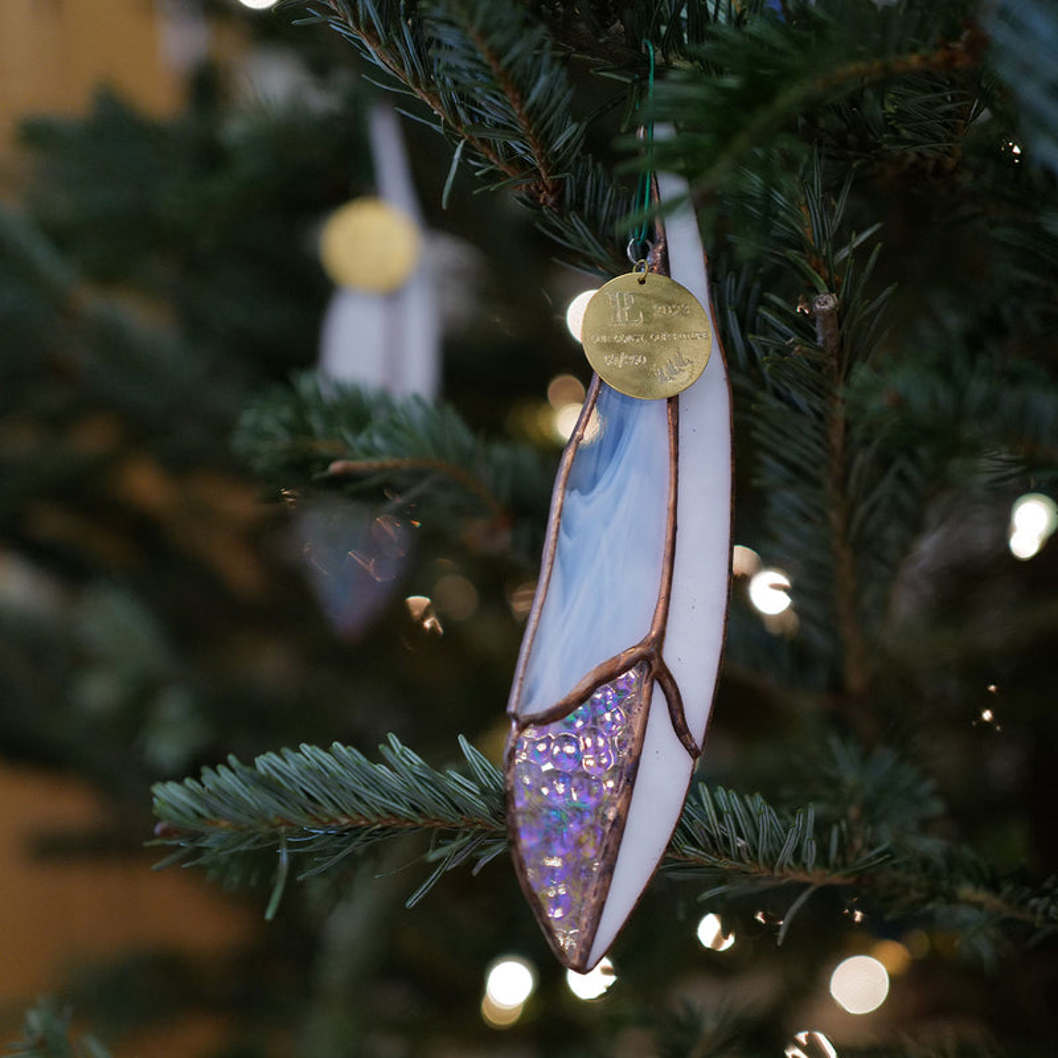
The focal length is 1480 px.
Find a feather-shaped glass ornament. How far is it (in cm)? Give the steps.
Location: (624, 638)
Opposite edges: (571, 968), (684, 188)
Apparent span = sqrt((684 - 571)^2 + (968 - 188)^2) = 788 px
Physical span: about 15.3 cm
Depth = focal length * physical span / apparent span = 1480 * 15.3 / 788 = 28.7 cm
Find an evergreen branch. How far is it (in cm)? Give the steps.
Location: (328, 810)
Opposite edges: (159, 817), (500, 802)
Apparent span = sqrt((500 - 159)^2 + (817 - 802)^2) = 341 px
Physical span: about 6.6 cm
Depth = focal length * physical span / apparent span = 1480 * 6.6 / 341 = 28.6 cm
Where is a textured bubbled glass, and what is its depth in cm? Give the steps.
Location: (577, 806)
Opposite edges: (556, 943), (603, 684)
Apparent span = sqrt((603 - 556)^2 + (943 - 684)^2) = 263 px
Physical span: about 5.0 cm
Depth = focal length * physical span / apparent span = 1480 * 5.0 / 263 = 28.1 cm
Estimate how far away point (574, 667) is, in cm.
28.3
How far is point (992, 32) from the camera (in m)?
0.242
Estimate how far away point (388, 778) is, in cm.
28.7
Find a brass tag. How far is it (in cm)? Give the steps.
Location: (647, 335)
Opposite edges: (591, 299), (701, 372)
Apparent span = sqrt((701 - 591)^2 + (372 - 299)^2) = 132 px
Physical span: about 2.6 cm
Depth = focal length * physical span / apparent span = 1480 * 2.6 / 132 = 29.2 cm
